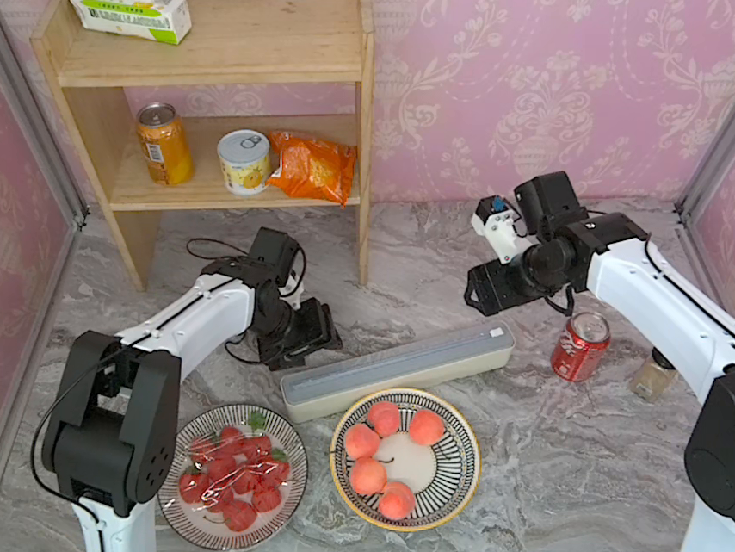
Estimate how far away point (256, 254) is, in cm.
80.1
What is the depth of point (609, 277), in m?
0.623
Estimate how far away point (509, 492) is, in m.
0.882
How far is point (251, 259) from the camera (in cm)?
80.0
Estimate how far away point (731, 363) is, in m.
0.507
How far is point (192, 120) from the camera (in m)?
1.091
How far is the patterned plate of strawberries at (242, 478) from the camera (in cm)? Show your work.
Edges: (231, 551), (252, 404)
Actual size ≈ 19.6 cm
Size in pixels = √((252 - 231)² + (551 - 404)²) = 148 px
Focal length ≈ 640 px
Distance = focal length × actual size / size in pixels = 640 × 19.6 / 148 = 84.8 cm
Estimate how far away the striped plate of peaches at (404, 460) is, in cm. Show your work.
Edges: (352, 512), (457, 407)
Actual size ≈ 21.0 cm
Size in pixels = √((457 - 352)² + (512 - 407)²) = 148 px
Distance = focal length × actual size / size in pixels = 640 × 21.0 / 148 = 90.8 cm
